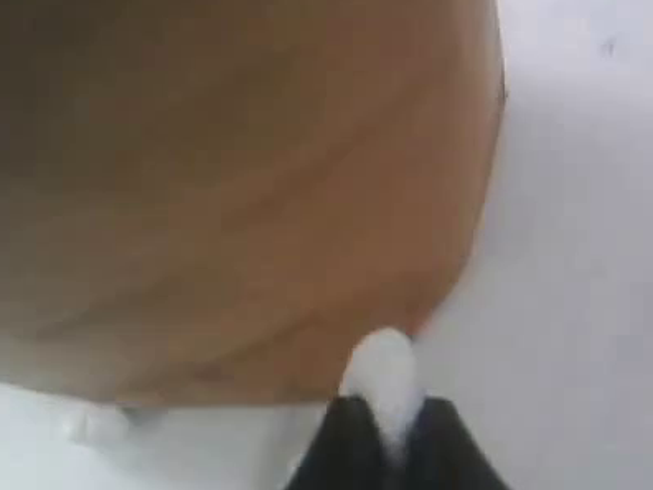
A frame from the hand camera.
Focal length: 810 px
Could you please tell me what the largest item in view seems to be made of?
It seems to be made of a thin, creased material such as cloth or paper, though the blur makes it hard to be certain.

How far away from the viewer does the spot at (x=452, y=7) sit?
16.8 centimeters.

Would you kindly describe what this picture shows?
The blurry picture shows a large brown, slightly creased item against a whitish background, with a rounded white object by the dark gripper at the bottom edge and a small white shape at the lower left.

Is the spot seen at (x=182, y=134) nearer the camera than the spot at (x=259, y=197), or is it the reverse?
The spot seen at (x=182, y=134).

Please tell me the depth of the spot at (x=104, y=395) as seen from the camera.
25.3 centimeters.

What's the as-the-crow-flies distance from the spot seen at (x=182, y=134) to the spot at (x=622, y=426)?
19.9 centimeters.

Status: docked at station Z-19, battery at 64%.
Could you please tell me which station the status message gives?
The status message gives station Z-19.

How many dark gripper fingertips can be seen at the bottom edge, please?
There are two dark gripper fingertips visible.

